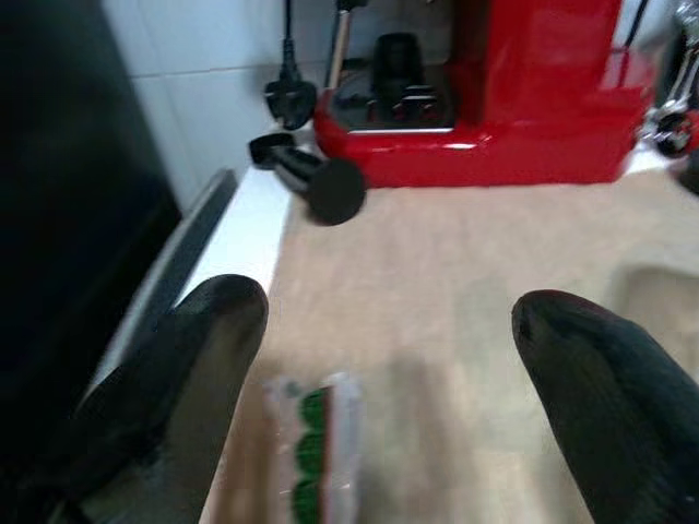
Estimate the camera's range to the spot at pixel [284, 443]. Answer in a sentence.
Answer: The depth is 17.3 centimetres.
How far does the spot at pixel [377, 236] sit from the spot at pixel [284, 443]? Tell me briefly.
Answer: ~16.6 centimetres
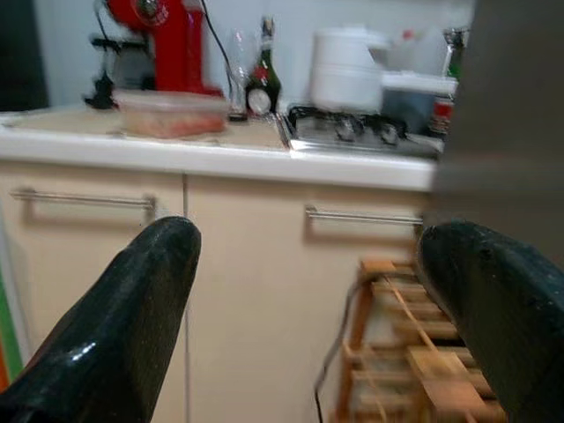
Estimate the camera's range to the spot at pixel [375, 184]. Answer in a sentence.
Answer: The depth is 56.4 centimetres.
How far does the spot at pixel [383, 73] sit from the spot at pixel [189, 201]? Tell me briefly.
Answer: ~58.3 centimetres
